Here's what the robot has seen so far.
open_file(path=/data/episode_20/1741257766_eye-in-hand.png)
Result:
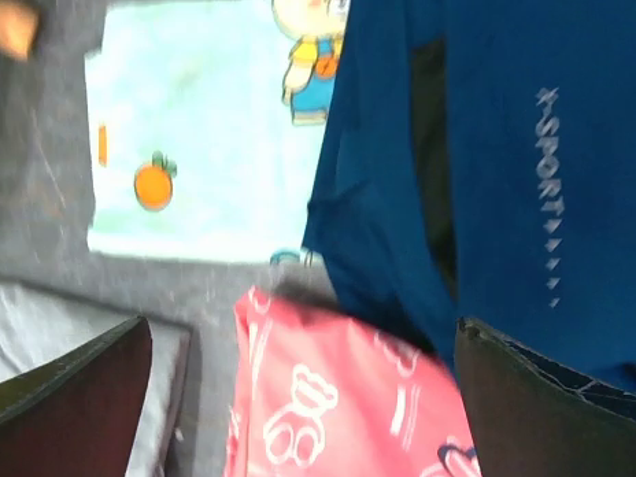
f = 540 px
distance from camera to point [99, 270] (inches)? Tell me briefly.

Around 17.4 in.

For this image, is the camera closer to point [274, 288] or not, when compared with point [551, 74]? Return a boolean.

False

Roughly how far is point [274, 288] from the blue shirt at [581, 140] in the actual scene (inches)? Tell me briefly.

I get 8.9 in.

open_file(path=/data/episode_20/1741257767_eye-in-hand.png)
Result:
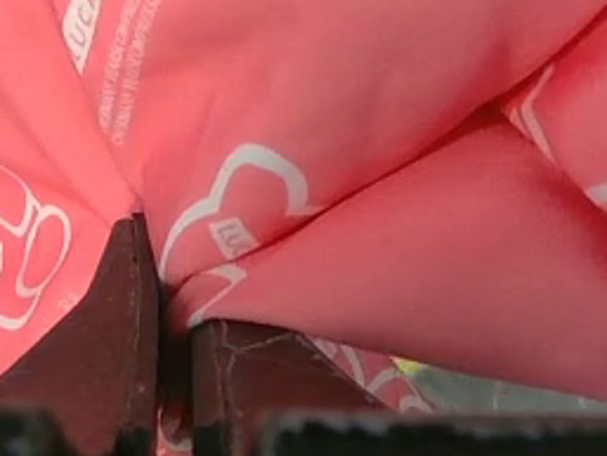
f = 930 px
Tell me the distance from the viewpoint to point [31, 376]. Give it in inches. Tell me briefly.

Point [31, 376] sits about 3.3 in away.

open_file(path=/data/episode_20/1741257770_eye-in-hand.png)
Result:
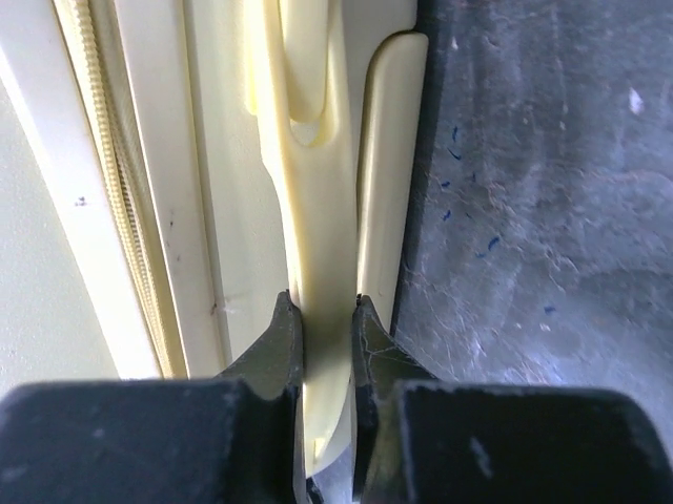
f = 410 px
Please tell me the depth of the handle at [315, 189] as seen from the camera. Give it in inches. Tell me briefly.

4.6 in or so.

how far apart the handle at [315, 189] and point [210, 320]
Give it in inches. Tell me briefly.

I get 2.7 in.

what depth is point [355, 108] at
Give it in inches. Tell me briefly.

Its depth is about 5.7 in.

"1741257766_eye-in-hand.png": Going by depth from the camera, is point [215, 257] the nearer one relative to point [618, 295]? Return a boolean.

False

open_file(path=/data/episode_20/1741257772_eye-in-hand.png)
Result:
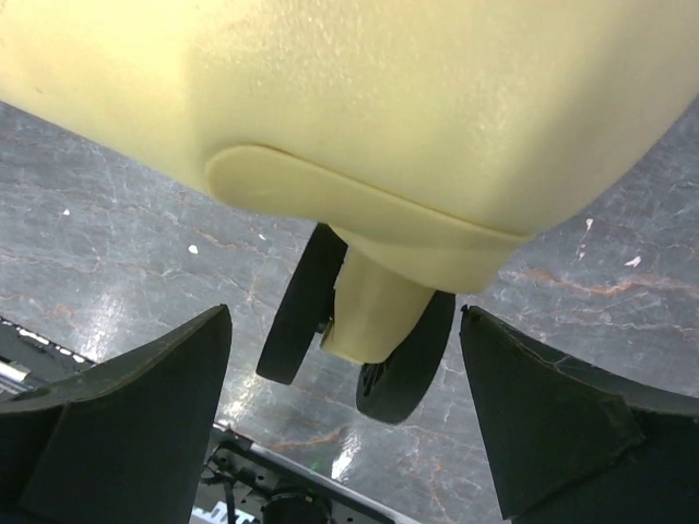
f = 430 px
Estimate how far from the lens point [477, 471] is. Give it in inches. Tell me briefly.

Roughly 15.7 in from the viewpoint.

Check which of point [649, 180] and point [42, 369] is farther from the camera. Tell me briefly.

Looks like point [42, 369].

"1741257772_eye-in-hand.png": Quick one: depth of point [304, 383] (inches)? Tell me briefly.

14.5 in from the camera.

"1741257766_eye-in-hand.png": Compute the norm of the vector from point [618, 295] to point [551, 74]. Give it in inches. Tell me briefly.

~4.0 in

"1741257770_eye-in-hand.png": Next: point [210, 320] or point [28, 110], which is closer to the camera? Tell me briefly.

Point [28, 110], it seems.

